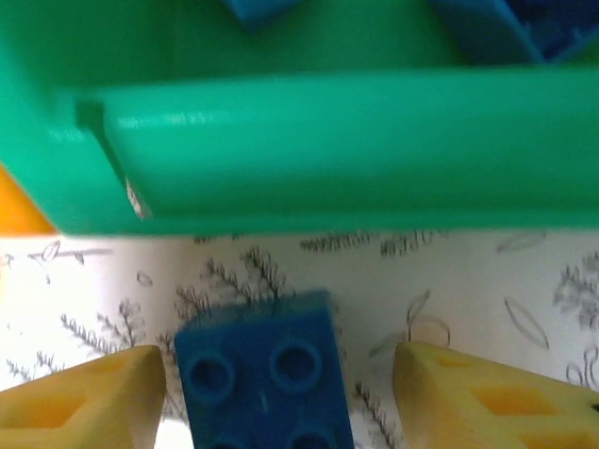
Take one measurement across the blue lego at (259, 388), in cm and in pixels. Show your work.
Physical size ≈ 3.1 cm
Edges: (185, 401), (341, 374)
Apparent size = √((341 - 185)² + (401 - 374)²) = 158 px
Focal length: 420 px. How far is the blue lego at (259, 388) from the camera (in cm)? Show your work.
Depth = focal length × physical size / apparent size = 420 × 3.1 / 158 = 8.2 cm
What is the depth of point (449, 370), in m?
0.075
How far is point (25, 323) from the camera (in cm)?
10.6
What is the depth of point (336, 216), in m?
0.063
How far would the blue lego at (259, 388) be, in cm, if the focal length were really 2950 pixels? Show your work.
Depth = focal length × physical size / apparent size = 2950 × 3.1 / 158 = 57.9 cm
